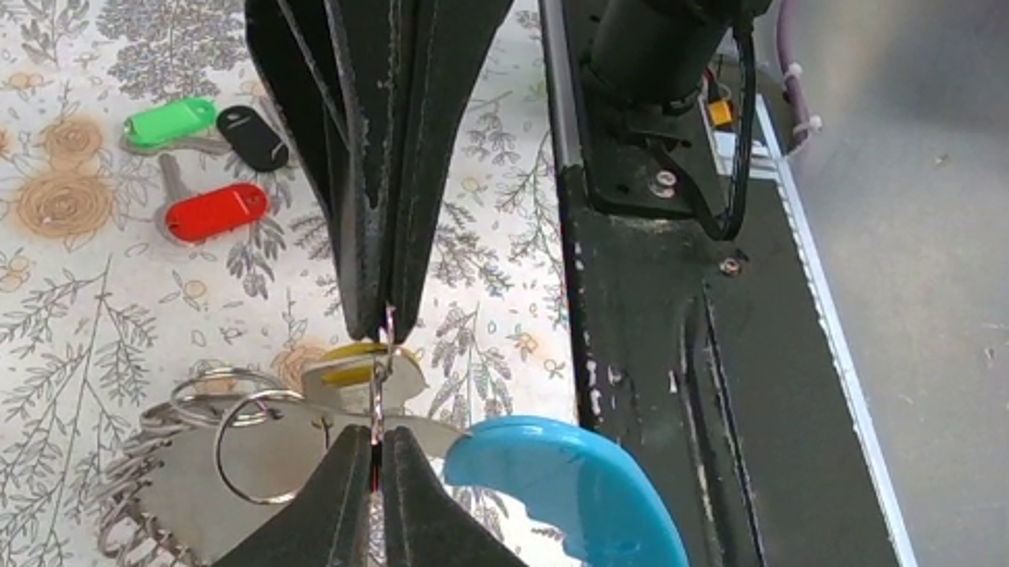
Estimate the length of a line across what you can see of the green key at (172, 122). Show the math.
True size ≈ 4.8 cm
Edge pixels: (125, 138), (215, 108)
Apparent size = sqrt((215 - 125)^2 + (138 - 108)^2) = 95 px
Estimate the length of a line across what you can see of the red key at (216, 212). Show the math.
True size ≈ 4.8 cm
Edge pixels: (167, 227), (266, 197)
Apparent size = sqrt((266 - 167)^2 + (227 - 197)^2) = 103 px
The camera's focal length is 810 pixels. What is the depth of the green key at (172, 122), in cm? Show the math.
Distance = focal length * true size / apparent size = 810 * 4.8 / 95 = 40.9 cm
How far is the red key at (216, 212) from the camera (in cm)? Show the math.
Distance = focal length * true size / apparent size = 810 * 4.8 / 103 = 37.7 cm
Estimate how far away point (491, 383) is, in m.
0.342
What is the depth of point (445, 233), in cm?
38.4
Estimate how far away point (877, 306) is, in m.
0.392
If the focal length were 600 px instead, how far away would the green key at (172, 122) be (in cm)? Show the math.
Distance = focal length * true size / apparent size = 600 * 4.8 / 95 = 30.3 cm
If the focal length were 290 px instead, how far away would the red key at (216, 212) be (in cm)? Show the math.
Distance = focal length * true size / apparent size = 290 * 4.8 / 103 = 13.5 cm
